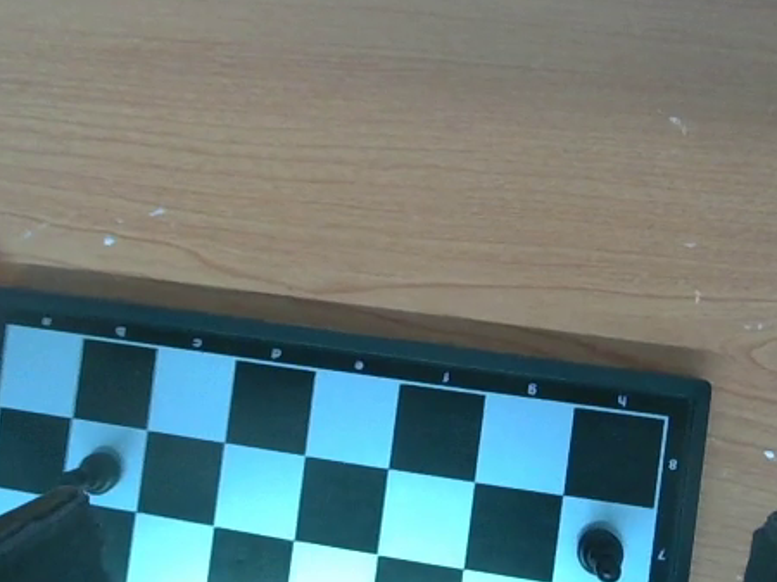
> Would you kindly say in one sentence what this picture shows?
The picture shows part of a chessboard with a couple of black pieces on it, lying on a wood-grain surface.
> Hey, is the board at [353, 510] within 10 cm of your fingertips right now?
No.
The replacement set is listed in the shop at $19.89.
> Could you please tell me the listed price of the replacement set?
$19.89
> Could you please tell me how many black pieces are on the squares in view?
Two pieces
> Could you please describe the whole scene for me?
A chessboard with dark and pale squares lies on a wood-grain surface, with letters and numbers printed along its dark border. Two black chess pieces stand on it, one toward the left and one near the right edge. A few small white flecks are scattered on the wood, and dark gripper parts show at the edges of the photo.
